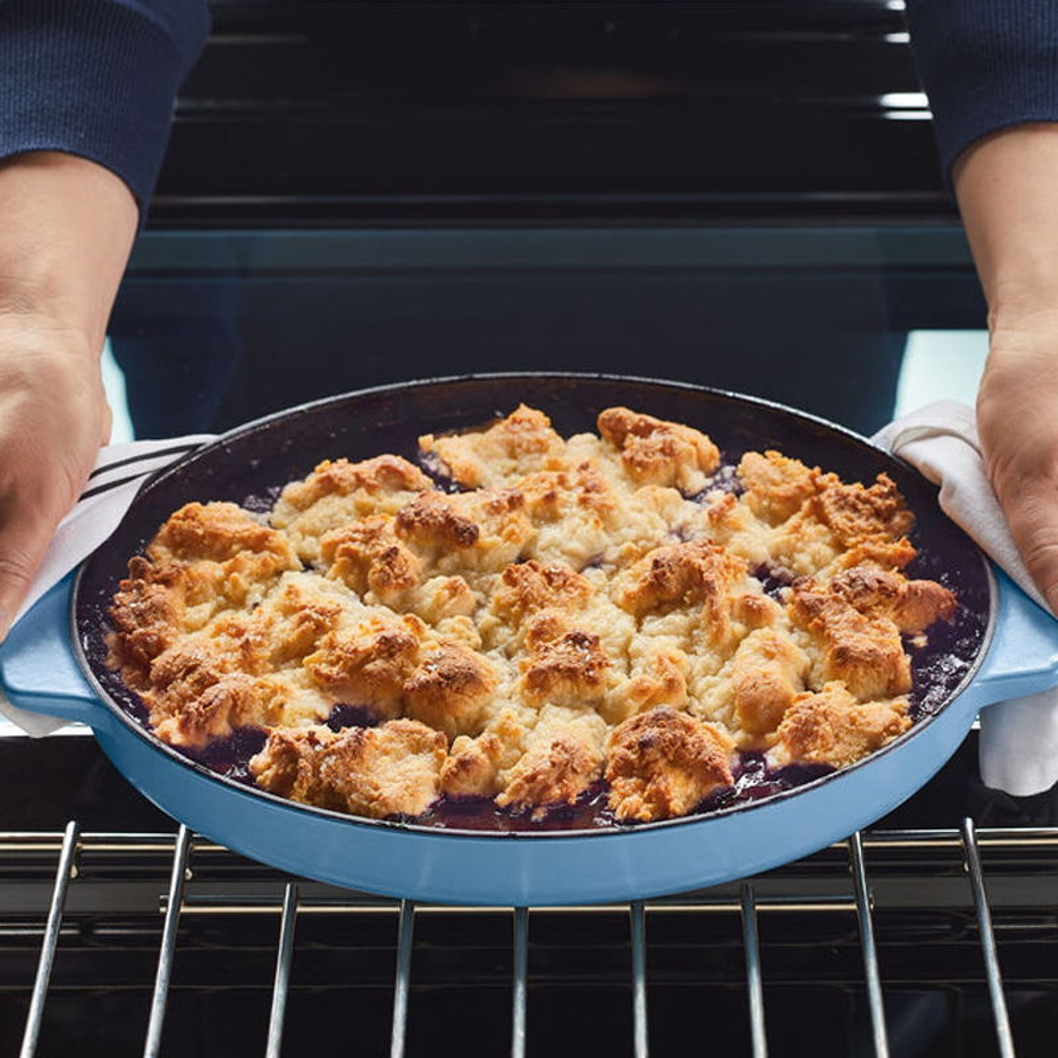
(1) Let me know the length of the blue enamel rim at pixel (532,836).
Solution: ~27 centimetres
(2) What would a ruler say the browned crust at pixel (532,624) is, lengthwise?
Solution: ~28 centimetres
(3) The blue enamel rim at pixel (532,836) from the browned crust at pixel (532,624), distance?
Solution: ~12 centimetres
